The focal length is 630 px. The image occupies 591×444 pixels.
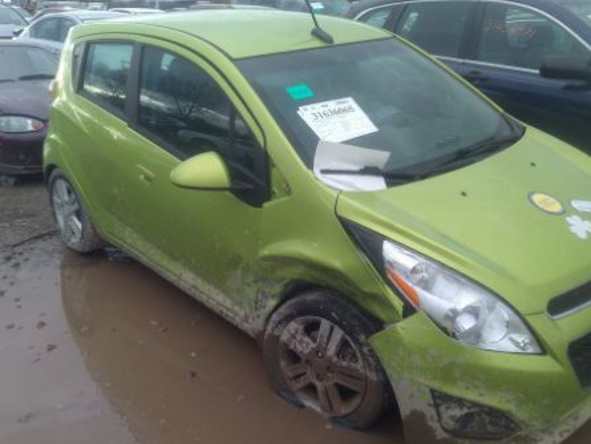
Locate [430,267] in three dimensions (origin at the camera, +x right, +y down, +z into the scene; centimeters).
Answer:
(50, 17, 229)

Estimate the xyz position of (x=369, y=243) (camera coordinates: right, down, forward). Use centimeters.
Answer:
(29, 8, 240)

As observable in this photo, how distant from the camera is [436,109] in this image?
3.26 m

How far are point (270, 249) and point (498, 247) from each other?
0.96 meters

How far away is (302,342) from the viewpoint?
2717 mm

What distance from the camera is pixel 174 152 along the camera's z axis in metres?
3.24

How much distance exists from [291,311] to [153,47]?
1708 millimetres

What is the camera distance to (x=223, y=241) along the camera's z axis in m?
3.02

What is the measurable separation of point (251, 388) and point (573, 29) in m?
3.11

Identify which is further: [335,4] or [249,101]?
[335,4]

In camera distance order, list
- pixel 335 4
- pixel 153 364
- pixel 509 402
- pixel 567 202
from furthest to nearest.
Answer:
pixel 335 4 → pixel 153 364 → pixel 567 202 → pixel 509 402

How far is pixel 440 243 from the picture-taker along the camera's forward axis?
7.59 feet

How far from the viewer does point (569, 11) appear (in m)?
4.23

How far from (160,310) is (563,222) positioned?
239 centimetres

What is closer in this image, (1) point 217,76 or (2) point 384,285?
(2) point 384,285

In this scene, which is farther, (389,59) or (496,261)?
(389,59)

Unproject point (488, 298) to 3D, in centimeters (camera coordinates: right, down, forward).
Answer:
(69, 27, 222)

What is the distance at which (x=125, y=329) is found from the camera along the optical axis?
3685mm

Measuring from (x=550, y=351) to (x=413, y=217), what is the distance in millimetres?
692

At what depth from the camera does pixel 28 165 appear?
622 centimetres

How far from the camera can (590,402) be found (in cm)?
235

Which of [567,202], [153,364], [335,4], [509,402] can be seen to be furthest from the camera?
[335,4]

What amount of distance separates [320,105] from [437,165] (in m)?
0.61
